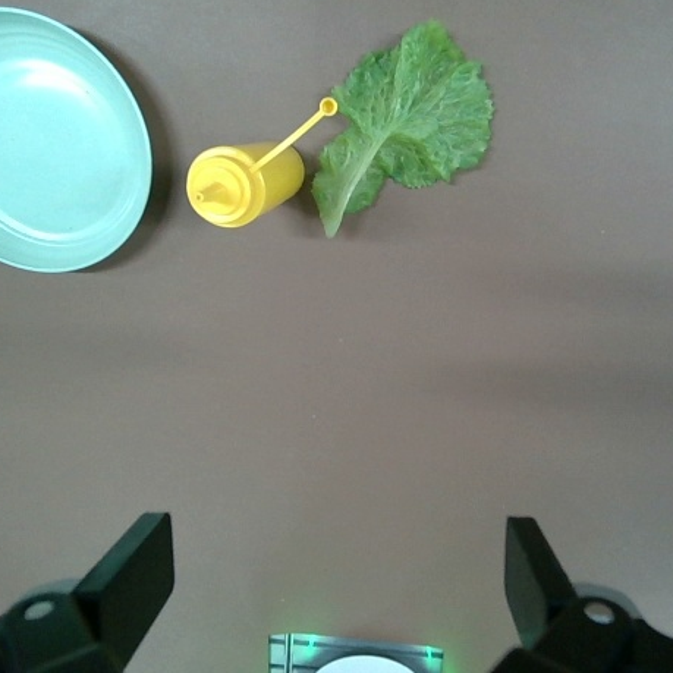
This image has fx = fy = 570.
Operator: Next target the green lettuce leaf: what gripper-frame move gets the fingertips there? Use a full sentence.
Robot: The arm brings its fingertips to the green lettuce leaf by translating the gripper 3.9 cm to the right, 19.6 cm up and 29.0 cm forward.
